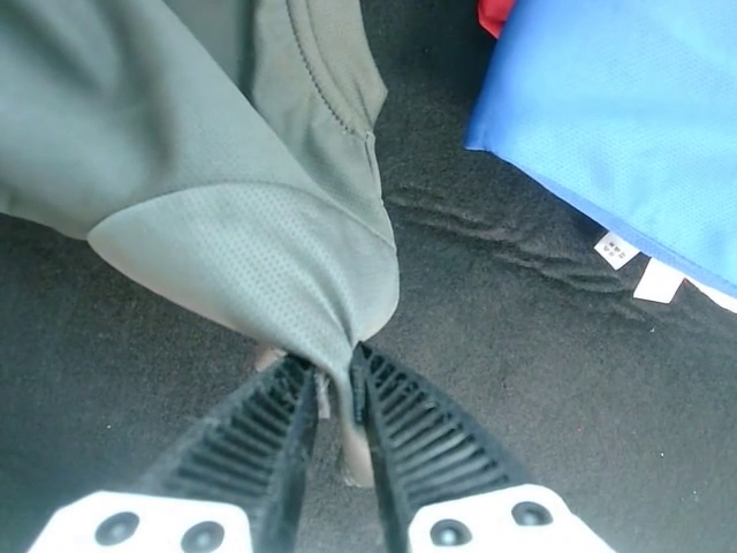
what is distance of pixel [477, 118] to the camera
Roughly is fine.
6 inches
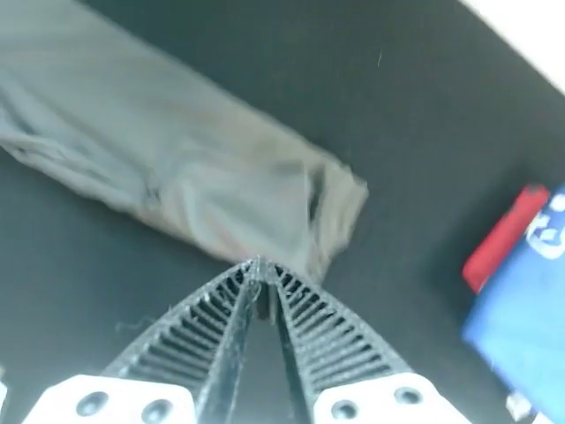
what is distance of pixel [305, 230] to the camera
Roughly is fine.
13 inches
